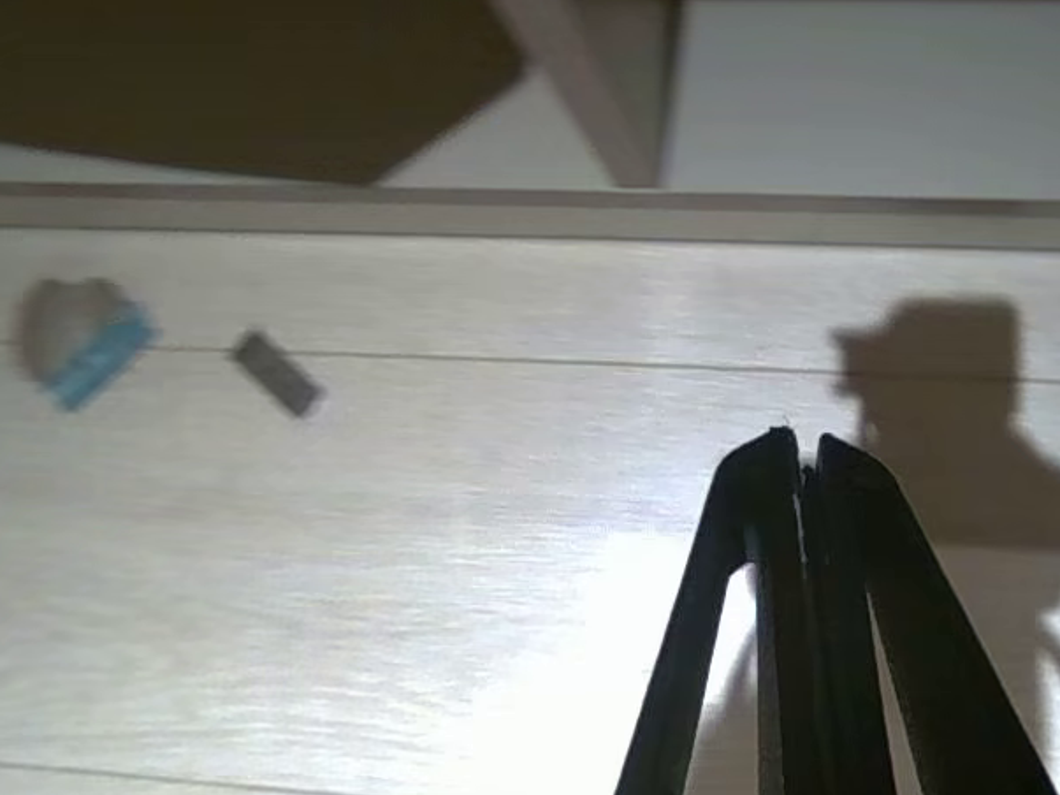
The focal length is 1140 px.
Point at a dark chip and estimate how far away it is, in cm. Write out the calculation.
Location: (271, 370)
Edges: (241, 339), (311, 406)
Apparent span = √((311 − 241)² + (406 − 339)²) = 97 px
Actual span ≈ 4.6 cm
Distance from the camera = focal length × actual span ÷ apparent span = 1140 × 4.6 ÷ 97 = 54.1 cm
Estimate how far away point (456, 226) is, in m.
0.491
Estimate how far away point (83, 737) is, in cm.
52.8
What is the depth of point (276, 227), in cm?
50.7
